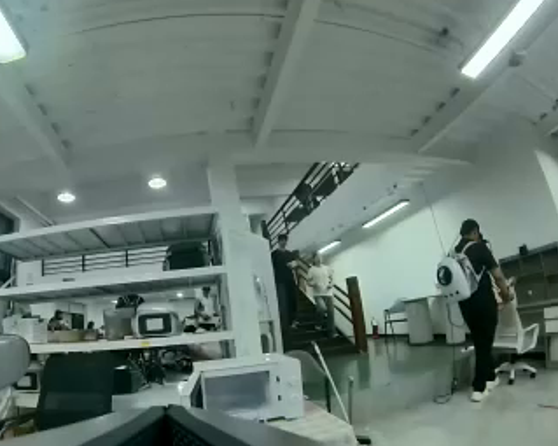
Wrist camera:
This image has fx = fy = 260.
Q1. Identify the one closer to the camera: pixel column 137, row 137 or pixel column 270, row 333.
A1. It looks like pixel column 137, row 137 is nearer.

Q2. Please tell me the depth of pixel column 133, row 394 as seen from the camera. Use cm.
A2. 133 centimeters from the camera.

Q3. Which one is deeper in the image, pixel column 254, row 98 or pixel column 42, row 133?
A3. I'd go with pixel column 254, row 98.

Q4. I need to know which is nearer the camera, pixel column 193, row 165 or pixel column 165, row 236.
A4. Closer: pixel column 165, row 236

Q5. how far is pixel column 165, row 236 from pixel column 193, row 165 in real life
Use cm.
A5. Approximately 87 centimeters.

